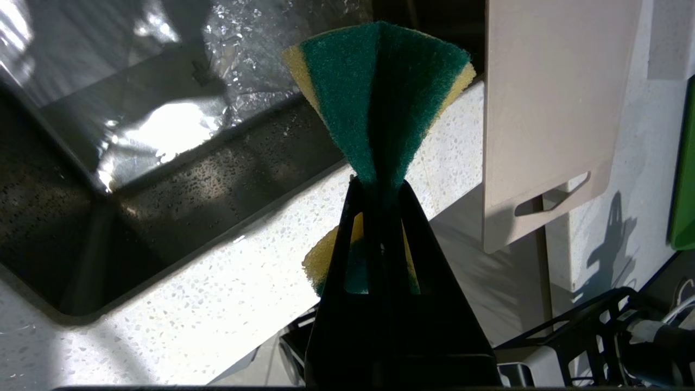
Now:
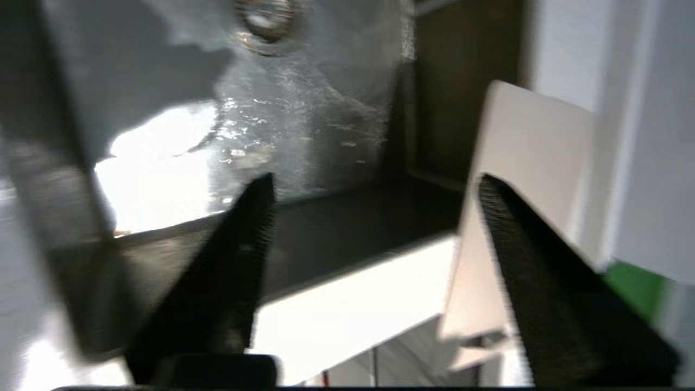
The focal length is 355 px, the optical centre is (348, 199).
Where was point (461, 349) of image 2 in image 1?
[517, 219]
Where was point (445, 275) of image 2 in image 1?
[481, 137]
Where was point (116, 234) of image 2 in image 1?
[107, 189]
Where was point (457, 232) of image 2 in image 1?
[486, 80]
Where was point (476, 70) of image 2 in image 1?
out of view
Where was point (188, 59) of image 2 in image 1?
out of view
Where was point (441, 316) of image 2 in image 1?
[485, 187]
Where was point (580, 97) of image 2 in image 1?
out of view
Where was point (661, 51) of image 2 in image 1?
out of view
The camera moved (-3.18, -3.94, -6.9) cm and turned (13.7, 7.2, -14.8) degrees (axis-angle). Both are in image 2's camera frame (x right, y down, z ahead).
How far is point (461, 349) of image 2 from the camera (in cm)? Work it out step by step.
Match in image 1: (517, 219)
Lens distortion: small
With the camera's turn undone = (517, 219) rotated by (-13.7, -7.2, 14.8) degrees = (452, 341)
Shift in x = 452 - 461 = -9 px, too small to triangulate
Depth by eye ≈ 48.0 cm
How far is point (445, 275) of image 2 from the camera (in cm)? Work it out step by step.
Match in image 1: (481, 137)
Lens distortion: small
With the camera's turn undone = (481, 137) rotated by (-13.7, -7.2, 14.8) degrees = (432, 251)
Shift in y = 251 - 275 = -24 px
Pixels from centre = 251 - 199 = 52 px
Depth = (focal length * move down - pixels from centre * move ahead) / shift = (355 * (-3.94) - 52 * (-6.9)) / (-24) = (-1398.7 - (-358.8)) / (-24) = -1039.9 / (-24) = 43.3 cm
